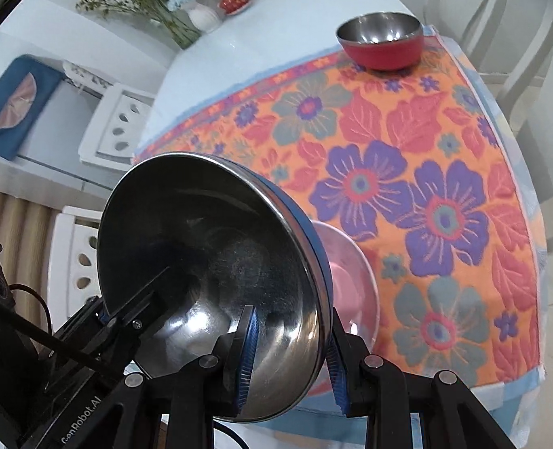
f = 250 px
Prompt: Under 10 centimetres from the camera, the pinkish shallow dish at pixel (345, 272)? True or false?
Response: false

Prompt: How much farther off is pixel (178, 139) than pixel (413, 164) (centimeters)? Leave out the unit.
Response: 26.2

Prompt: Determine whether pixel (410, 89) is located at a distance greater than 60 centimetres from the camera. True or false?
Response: false

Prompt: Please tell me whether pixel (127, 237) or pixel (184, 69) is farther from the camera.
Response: pixel (184, 69)

